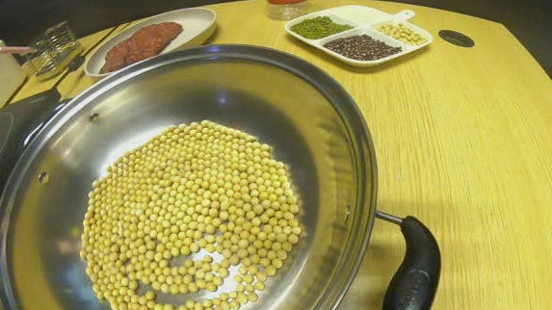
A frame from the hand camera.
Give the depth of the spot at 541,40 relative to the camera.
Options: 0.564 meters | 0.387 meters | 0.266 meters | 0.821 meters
0.387 meters
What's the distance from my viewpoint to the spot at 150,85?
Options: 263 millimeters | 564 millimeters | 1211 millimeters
263 millimeters
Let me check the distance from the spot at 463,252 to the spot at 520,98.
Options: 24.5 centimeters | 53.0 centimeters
24.5 centimeters
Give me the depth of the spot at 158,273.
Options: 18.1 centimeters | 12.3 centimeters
18.1 centimeters
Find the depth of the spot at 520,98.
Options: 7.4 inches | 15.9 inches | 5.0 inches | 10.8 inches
10.8 inches
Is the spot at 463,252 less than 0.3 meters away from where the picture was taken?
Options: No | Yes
Yes
